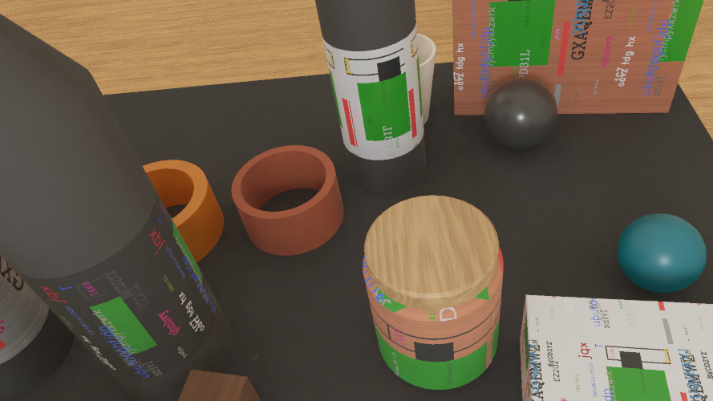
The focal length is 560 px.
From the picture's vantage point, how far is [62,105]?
0.257m

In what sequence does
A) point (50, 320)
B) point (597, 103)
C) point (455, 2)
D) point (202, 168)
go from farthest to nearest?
point (202, 168)
point (597, 103)
point (455, 2)
point (50, 320)

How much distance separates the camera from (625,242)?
1.314 ft

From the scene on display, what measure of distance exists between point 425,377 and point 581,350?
3.94 inches

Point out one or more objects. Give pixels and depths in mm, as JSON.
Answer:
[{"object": "jar", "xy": [435, 289], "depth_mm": 310}, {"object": "ball", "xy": [662, 253], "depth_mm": 379}]

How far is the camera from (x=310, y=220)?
0.468 m

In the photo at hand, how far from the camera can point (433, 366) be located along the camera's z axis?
0.358 m

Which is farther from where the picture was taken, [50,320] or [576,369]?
[50,320]

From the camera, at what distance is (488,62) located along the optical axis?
1.771ft

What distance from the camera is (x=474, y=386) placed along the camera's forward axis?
1.261ft

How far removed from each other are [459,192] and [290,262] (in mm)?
165

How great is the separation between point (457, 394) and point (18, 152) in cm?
29.8

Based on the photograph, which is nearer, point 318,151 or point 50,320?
point 50,320

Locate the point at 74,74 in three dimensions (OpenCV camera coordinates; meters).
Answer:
(-0.135, -0.060, 0.270)

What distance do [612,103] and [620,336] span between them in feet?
0.972

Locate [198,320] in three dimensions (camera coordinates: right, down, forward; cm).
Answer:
(-10.7, 8.1, 38.0)

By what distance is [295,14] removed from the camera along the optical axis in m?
2.676

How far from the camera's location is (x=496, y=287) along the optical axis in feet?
1.079
